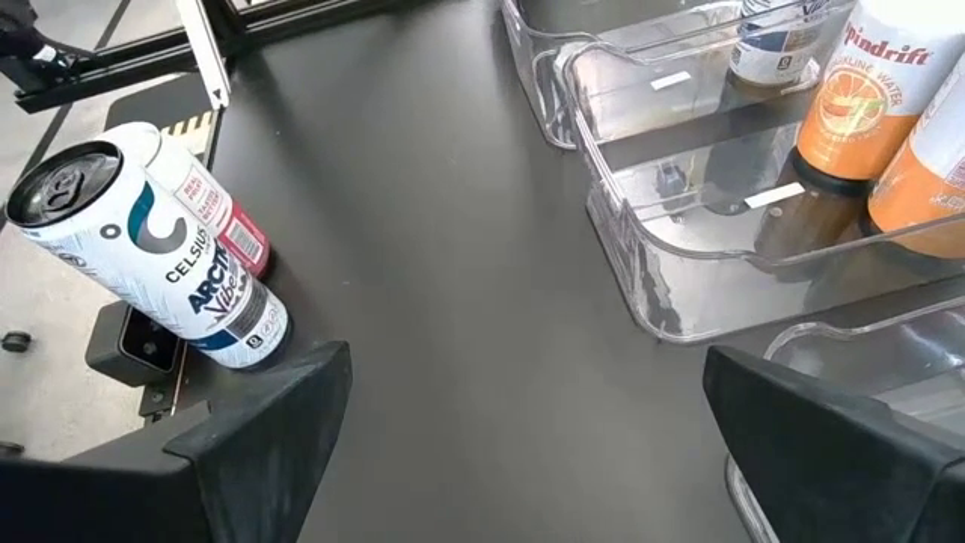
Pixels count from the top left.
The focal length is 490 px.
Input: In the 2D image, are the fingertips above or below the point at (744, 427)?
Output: Above
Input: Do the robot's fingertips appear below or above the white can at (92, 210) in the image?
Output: Below
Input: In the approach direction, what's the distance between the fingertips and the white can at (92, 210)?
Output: 119 mm
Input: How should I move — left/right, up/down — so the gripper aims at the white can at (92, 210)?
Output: Left by 187 mm, up by 6 mm
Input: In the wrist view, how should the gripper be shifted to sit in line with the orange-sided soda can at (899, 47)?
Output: Right by 202 mm, up by 77 mm
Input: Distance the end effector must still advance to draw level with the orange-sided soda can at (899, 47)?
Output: 181 mm
